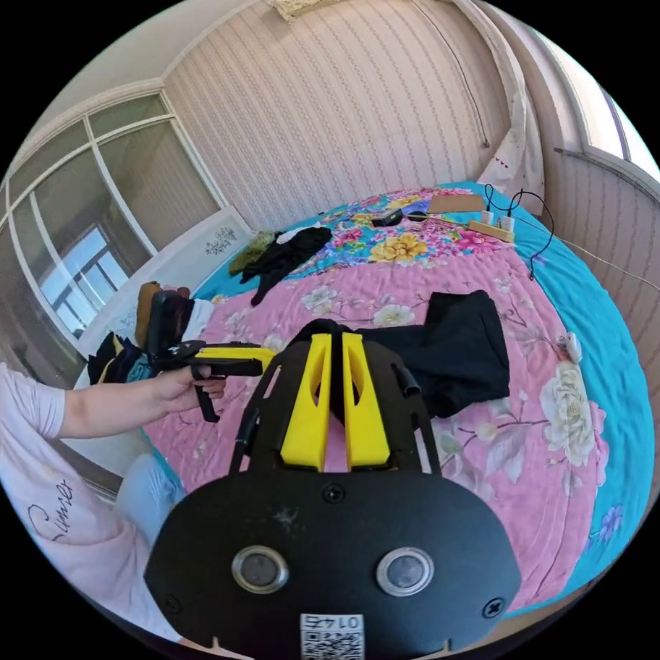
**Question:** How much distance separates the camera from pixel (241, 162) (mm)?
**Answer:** About 1371 millimetres.

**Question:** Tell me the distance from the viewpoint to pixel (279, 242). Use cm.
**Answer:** About 128.7 centimetres.

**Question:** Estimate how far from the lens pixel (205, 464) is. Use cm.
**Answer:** About 37.4 centimetres.

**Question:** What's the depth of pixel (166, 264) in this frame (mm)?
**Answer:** About 1249 millimetres.

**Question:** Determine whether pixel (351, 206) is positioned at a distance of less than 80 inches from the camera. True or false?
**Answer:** True.

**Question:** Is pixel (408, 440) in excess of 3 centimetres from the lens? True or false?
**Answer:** True.

